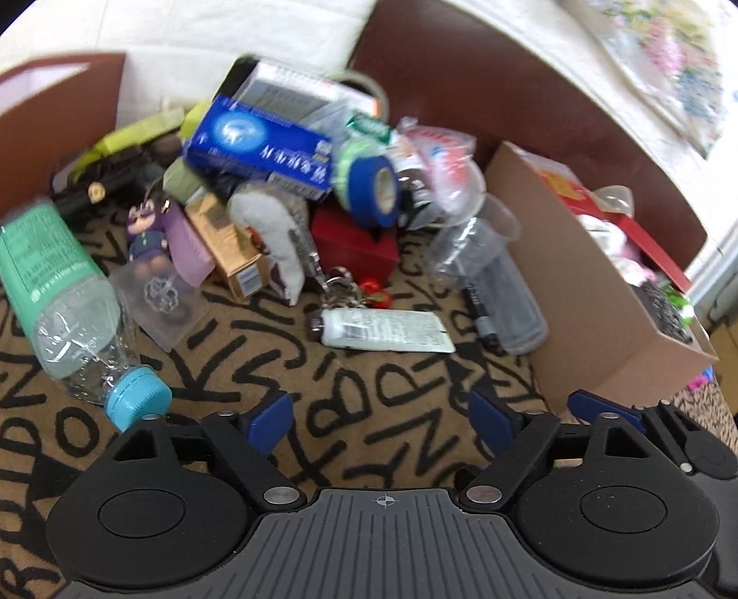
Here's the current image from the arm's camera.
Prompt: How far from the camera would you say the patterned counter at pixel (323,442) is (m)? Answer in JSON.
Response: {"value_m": 0.175}

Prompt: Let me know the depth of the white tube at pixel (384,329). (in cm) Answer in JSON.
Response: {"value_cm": 23.3}

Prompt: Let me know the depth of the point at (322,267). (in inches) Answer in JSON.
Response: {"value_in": 9.9}

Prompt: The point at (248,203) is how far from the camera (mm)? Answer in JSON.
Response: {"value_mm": 182}

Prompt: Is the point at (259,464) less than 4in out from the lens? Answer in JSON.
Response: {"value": true}

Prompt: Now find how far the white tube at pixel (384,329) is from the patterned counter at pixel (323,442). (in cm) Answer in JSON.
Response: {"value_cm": 8.9}

